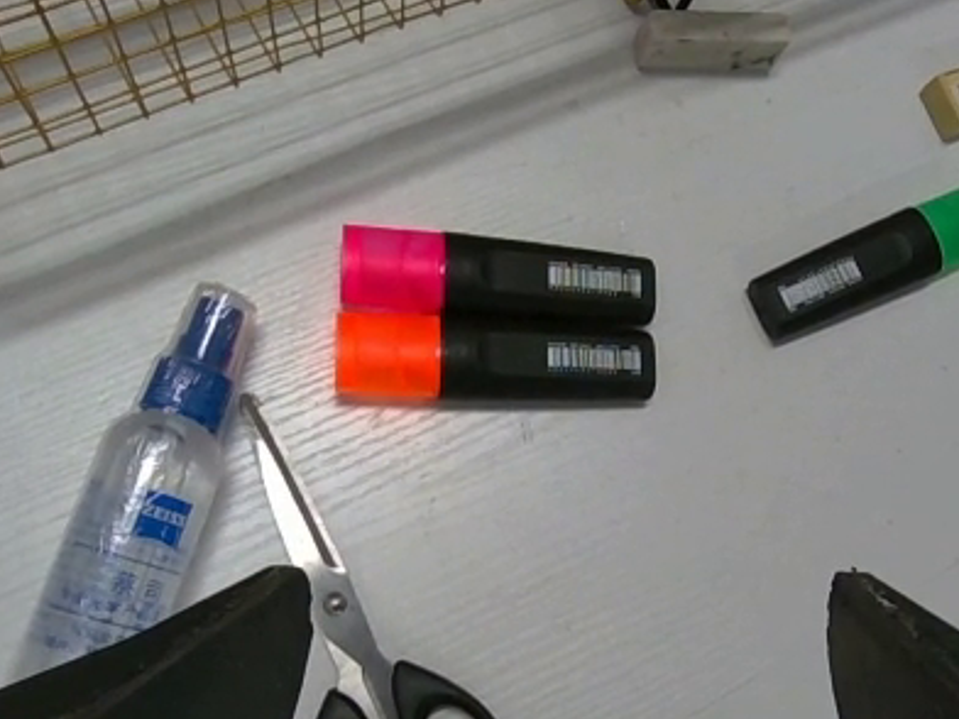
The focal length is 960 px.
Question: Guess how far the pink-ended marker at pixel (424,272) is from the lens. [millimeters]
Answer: 304

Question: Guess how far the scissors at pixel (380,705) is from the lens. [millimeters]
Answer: 298

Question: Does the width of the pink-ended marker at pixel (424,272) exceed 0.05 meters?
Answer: No.

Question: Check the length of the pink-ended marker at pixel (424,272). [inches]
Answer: 4.1

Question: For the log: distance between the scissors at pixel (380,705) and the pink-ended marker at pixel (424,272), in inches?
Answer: 5.4

